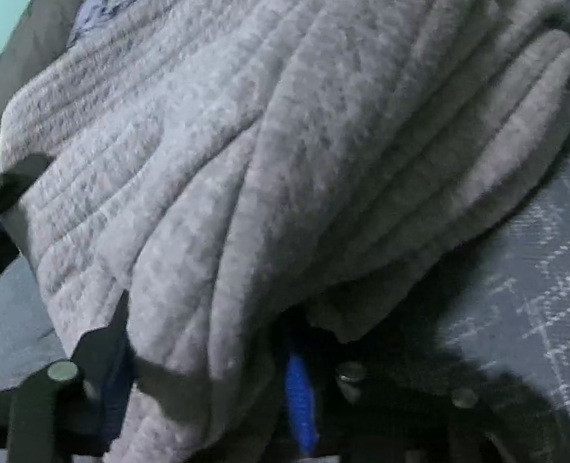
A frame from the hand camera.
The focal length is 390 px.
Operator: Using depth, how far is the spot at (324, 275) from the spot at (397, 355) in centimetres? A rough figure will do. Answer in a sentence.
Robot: The real-world distance between the spot at (324, 275) and the spot at (397, 355) is approximately 4 centimeters.
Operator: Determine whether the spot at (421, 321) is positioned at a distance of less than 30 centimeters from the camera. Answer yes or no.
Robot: yes
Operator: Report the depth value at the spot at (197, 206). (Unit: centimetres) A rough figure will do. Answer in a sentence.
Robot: The z-distance from the camera to the spot at (197, 206) is 9 centimeters.
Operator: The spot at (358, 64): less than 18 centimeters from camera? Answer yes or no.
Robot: yes
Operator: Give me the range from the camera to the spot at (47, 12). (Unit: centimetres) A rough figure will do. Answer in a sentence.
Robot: From the lens, the spot at (47, 12) is about 70 centimeters away.
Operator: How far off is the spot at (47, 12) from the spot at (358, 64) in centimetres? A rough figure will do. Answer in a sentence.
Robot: The spot at (358, 64) and the spot at (47, 12) are 99 centimeters apart.
